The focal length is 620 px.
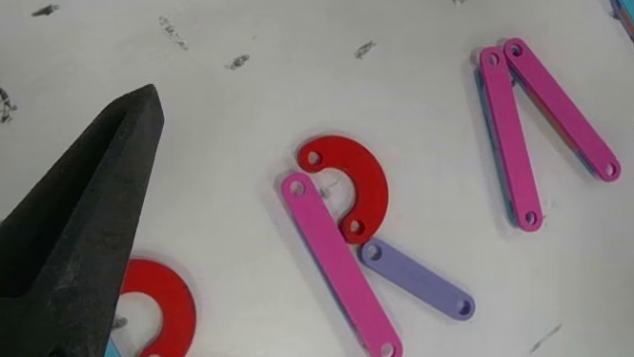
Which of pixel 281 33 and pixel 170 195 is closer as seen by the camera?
pixel 170 195

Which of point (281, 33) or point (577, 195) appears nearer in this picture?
point (281, 33)

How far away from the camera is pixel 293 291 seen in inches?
14.92

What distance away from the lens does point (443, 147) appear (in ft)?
1.370

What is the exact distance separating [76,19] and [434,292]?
0.274 metres

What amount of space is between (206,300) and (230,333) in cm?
2.4

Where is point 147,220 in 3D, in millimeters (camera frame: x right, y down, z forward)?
(-96, 23, 359)

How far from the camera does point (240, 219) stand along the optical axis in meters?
0.375

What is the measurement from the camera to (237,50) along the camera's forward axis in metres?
0.385

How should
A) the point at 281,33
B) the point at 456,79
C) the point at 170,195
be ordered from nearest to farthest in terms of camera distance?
the point at 170,195 < the point at 281,33 < the point at 456,79

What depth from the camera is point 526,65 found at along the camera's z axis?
431 millimetres

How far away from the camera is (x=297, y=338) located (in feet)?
1.235

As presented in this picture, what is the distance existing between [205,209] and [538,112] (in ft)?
0.815

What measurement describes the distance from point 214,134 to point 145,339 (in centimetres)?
12.2

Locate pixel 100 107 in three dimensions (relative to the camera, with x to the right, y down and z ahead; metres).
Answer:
(-0.123, -0.041, 0.356)

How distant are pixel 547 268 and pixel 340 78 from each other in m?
0.197

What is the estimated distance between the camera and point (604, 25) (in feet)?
1.539

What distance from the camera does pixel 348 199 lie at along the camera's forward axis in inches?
15.51

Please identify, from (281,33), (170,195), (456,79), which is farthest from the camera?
(456,79)

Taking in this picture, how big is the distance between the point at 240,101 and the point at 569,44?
25.9 cm

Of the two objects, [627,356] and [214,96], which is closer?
[214,96]

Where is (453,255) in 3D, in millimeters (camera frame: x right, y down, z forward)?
(91, 51, 411)

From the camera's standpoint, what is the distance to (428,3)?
0.427 m
